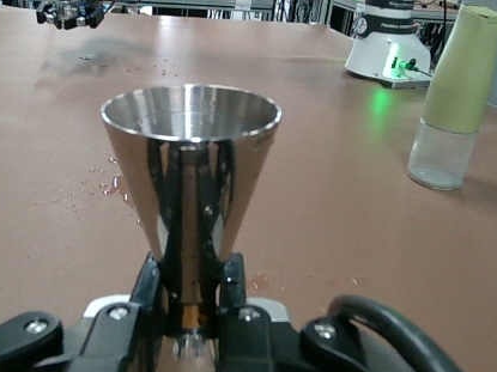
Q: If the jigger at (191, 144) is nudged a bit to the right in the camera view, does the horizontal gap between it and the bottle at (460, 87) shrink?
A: Yes.
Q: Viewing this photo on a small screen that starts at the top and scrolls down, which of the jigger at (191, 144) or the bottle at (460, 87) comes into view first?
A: The bottle.
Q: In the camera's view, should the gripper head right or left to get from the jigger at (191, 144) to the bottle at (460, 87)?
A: Right.
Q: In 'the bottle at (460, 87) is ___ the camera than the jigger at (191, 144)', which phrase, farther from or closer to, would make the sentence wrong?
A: Closer to.
